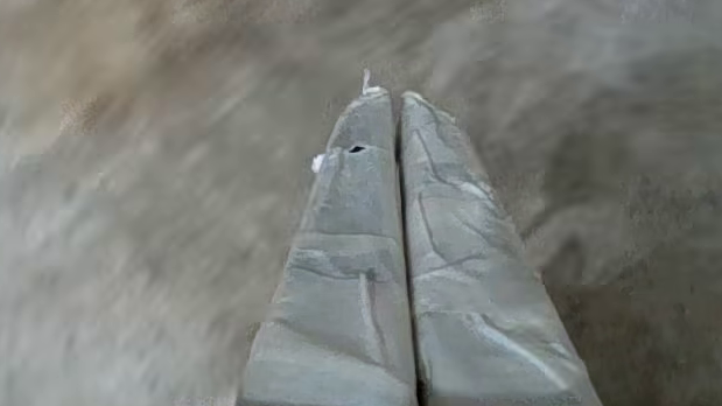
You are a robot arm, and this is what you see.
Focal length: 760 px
<question>From this vantage point, how far off is the spot at [194, 324]?
a: 56.8cm
b: 32.5cm</question>
<answer>a</answer>
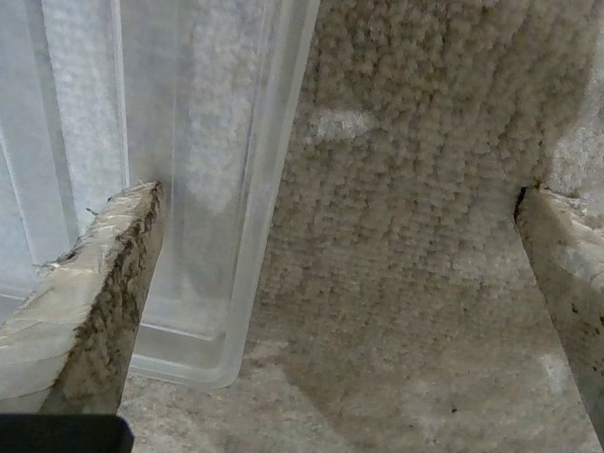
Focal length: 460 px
<question>From this vantage point, how far off is the spot at [82, 141]?
a: 17.8cm
b: 30.5cm</question>
<answer>a</answer>
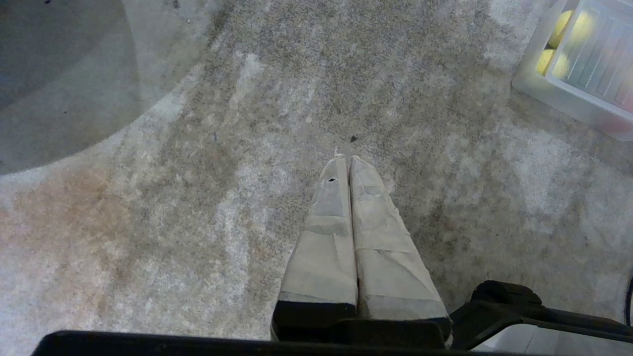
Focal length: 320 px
<question>From this vantage point, how far off is the spot at [435, 84]?
a: 59.4cm
b: 105.3cm</question>
<answer>a</answer>
